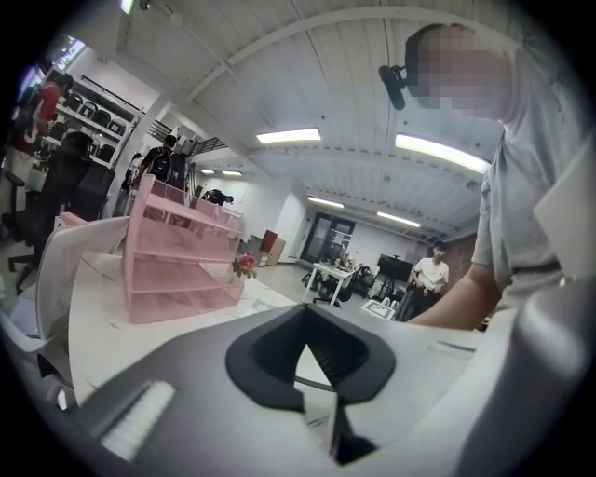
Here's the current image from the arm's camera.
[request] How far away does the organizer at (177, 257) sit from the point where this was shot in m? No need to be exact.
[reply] The organizer at (177, 257) sits about 0.2 meters away.
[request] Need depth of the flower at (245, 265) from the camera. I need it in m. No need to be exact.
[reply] Estimated at 0.5 meters.
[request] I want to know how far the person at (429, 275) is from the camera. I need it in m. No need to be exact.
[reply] Depth: 1.5 meters.
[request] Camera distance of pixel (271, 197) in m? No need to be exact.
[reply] It's about 4.3 meters away.
